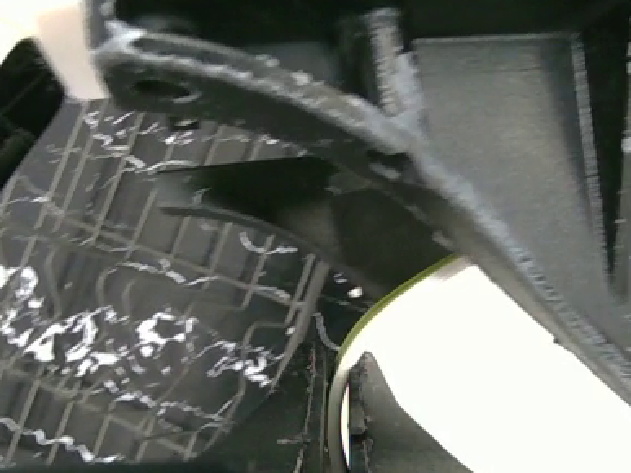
Input: distance camera pixel (475, 286)
Output: 13.6 cm
Input: what depth is pixel (395, 230) at
Output: 18.6 cm
Input: Looking at this photo, what's the depth of pixel (266, 108)?
Output: 8.5 cm
Input: please estimate depth for pixel (264, 282)
Output: 42.0 cm
Input: Taking depth into account, what's the distance between pixel (395, 230) and pixel (475, 286)?
Output: 5.3 cm
Input: Pixel (357, 79): less than 20 cm from camera? Return a boolean.
Output: true
Input: Can you tell how far pixel (176, 46) is from the camera?
Output: 7.7 cm
Input: Now find how far pixel (266, 108) is from pixel (542, 214).
Output: 4.5 cm
